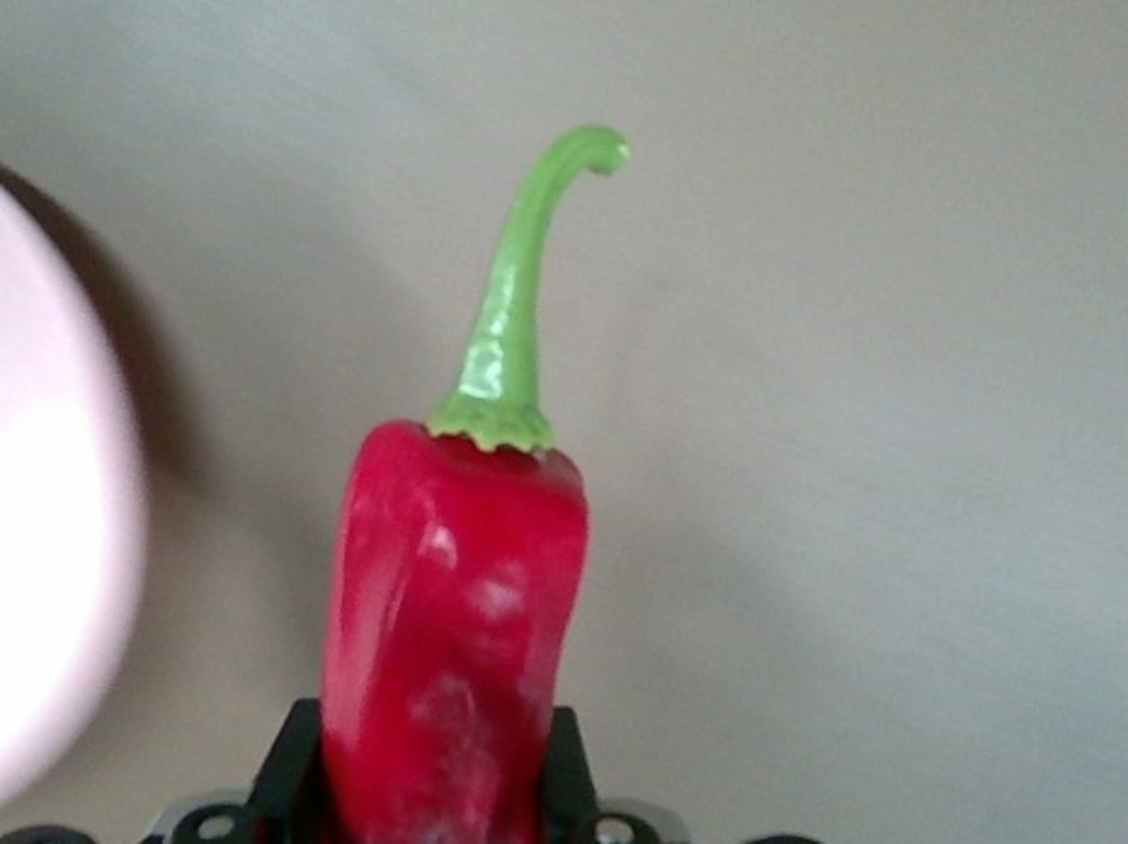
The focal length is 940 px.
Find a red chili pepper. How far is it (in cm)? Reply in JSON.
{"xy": [462, 549], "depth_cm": 12.0}
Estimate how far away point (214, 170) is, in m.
0.237
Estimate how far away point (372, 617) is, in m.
0.125
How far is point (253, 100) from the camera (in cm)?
23.5
